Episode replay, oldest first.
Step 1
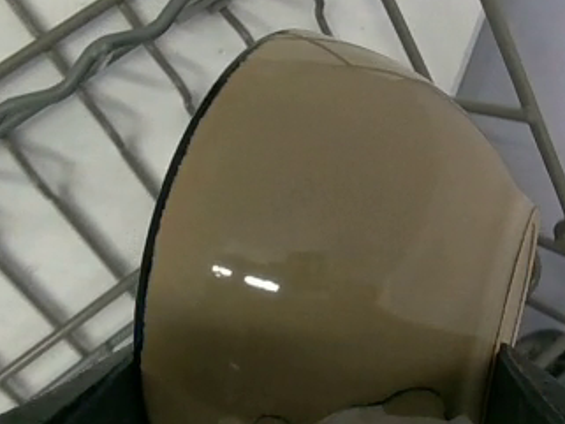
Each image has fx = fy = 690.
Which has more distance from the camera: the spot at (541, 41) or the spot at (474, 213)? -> spot at (541, 41)
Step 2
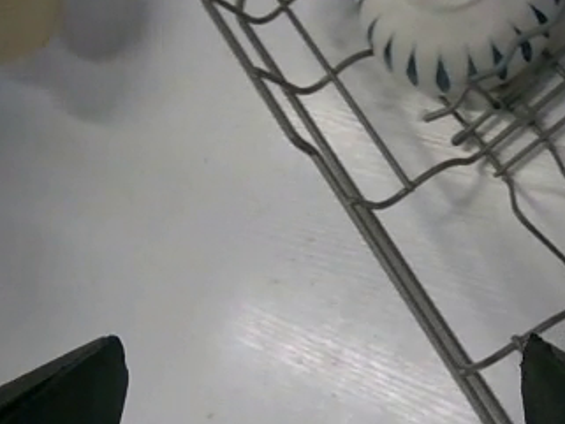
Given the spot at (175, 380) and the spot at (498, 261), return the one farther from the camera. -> spot at (175, 380)
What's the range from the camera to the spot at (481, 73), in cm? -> 35.4
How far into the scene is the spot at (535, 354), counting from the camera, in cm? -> 13.5
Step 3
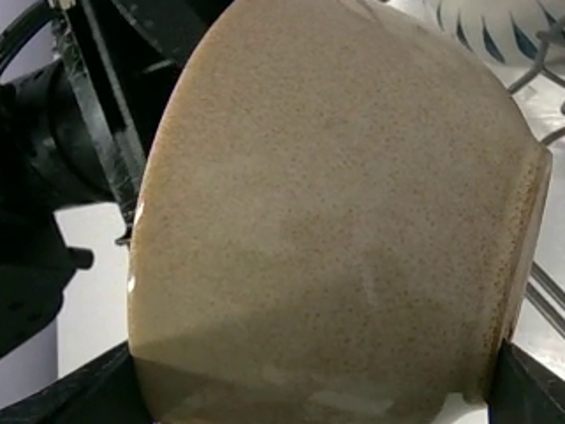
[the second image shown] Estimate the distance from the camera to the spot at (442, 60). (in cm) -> 35.3
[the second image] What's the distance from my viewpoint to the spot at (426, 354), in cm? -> 39.9
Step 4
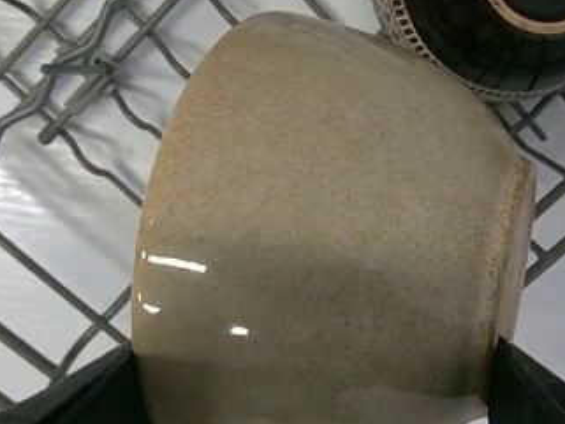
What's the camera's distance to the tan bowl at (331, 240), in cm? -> 12.3
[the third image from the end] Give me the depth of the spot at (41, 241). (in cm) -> 59.0
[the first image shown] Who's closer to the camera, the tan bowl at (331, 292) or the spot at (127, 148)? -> tan bowl at (331, 292)
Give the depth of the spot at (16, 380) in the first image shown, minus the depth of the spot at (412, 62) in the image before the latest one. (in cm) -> 12.5
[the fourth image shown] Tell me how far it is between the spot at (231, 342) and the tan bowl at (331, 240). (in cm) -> 2.5
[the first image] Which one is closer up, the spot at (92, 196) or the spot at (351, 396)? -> spot at (351, 396)
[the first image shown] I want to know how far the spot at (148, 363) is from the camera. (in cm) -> 11.9
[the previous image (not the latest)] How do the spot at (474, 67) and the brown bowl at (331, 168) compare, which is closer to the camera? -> brown bowl at (331, 168)
